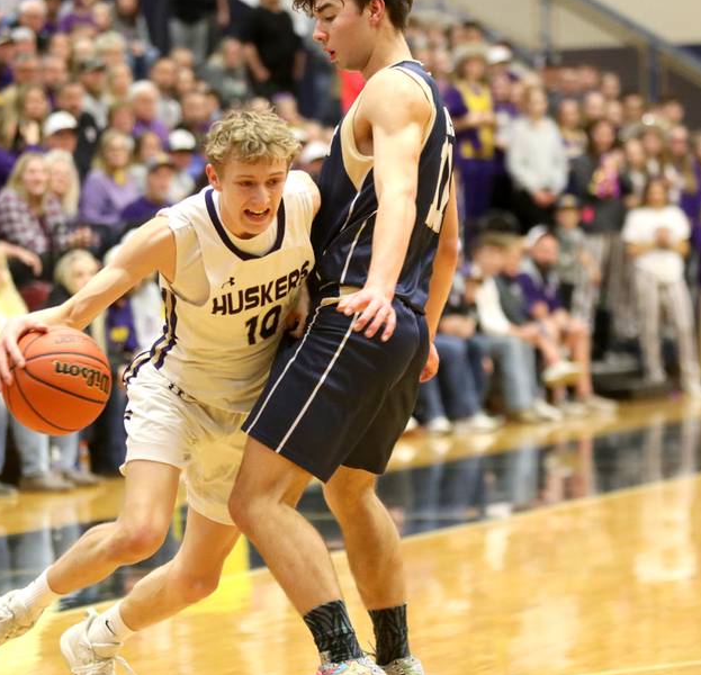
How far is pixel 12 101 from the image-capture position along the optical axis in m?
21.6

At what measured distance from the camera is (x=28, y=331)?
8492 millimetres

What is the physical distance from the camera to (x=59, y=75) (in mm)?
23306

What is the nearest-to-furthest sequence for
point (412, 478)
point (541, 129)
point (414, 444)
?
point (412, 478) < point (414, 444) < point (541, 129)

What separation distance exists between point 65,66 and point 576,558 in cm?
1150

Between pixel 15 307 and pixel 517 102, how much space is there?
13.3 m

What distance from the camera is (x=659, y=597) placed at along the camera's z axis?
38.3 ft

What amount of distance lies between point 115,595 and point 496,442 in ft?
36.2

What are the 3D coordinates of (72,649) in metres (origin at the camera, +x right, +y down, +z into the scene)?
(-0.76, 0.85, 9.04)

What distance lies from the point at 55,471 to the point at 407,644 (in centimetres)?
967

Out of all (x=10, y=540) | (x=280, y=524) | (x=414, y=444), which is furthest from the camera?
(x=414, y=444)

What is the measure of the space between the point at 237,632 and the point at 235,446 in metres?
2.15

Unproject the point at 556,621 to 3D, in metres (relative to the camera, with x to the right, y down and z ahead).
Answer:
(0.68, 0.94, 10.96)

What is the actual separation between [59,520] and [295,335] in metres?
7.39

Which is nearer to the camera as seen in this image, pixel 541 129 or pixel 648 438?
pixel 648 438

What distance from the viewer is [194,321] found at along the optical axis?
28.3 feet

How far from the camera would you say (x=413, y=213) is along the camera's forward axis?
8.11 m

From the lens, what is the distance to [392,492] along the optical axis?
1770cm

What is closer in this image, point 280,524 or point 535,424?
point 280,524

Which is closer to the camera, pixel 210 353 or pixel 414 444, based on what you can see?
pixel 210 353

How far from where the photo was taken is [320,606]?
807 centimetres

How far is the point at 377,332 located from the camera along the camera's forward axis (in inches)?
320

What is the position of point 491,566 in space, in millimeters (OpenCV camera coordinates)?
(560, 912, 13199)
